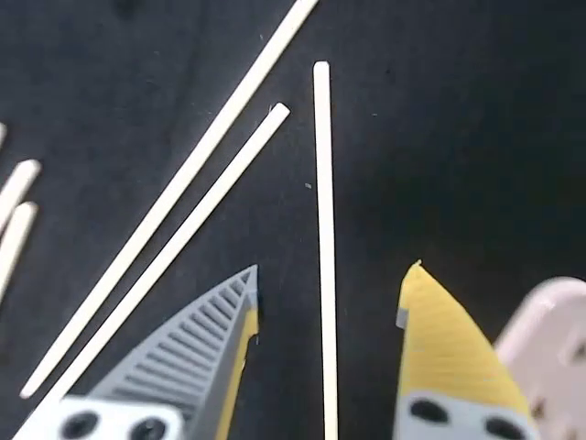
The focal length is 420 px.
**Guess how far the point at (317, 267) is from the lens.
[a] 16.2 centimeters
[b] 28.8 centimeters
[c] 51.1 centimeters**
[a]

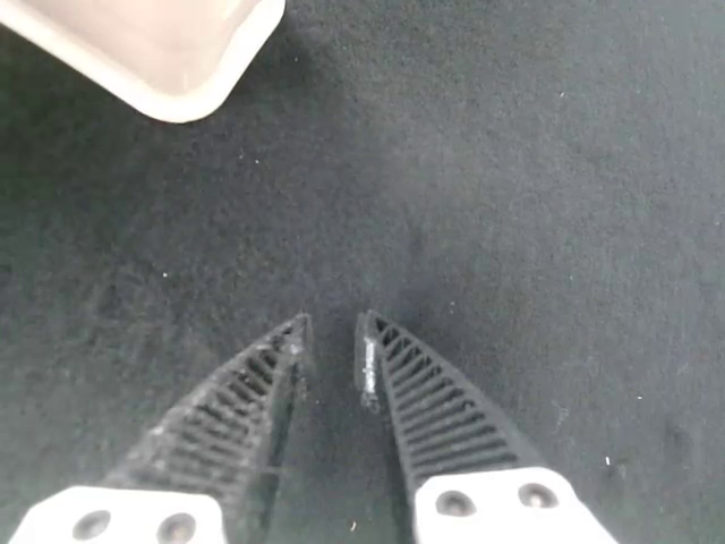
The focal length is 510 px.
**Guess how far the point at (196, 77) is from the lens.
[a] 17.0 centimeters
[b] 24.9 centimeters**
[a]

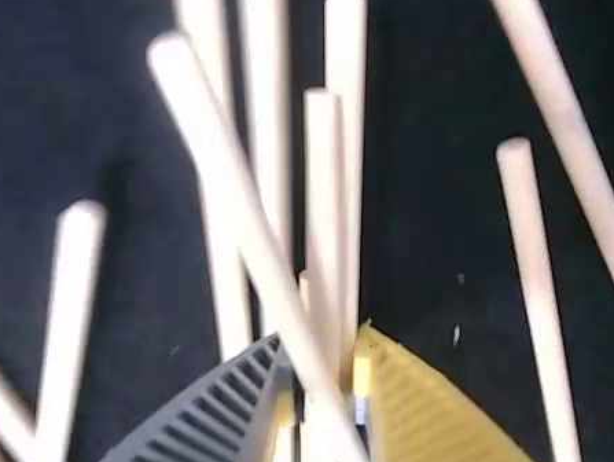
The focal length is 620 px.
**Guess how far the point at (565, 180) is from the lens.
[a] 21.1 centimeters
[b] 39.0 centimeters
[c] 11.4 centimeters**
[c]

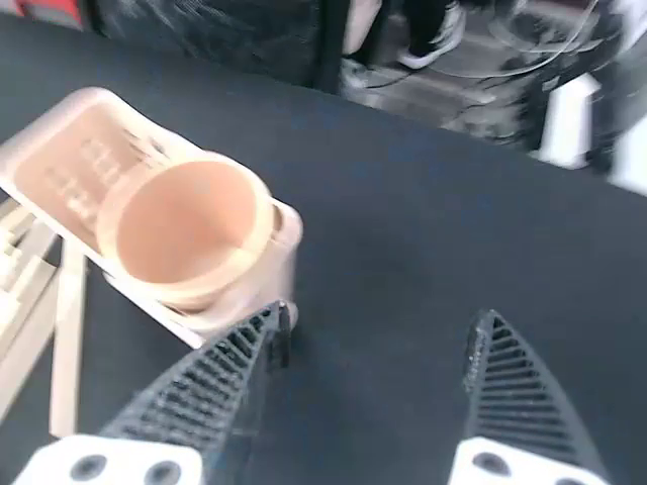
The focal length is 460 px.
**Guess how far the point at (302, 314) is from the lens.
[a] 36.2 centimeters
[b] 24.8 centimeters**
[a]

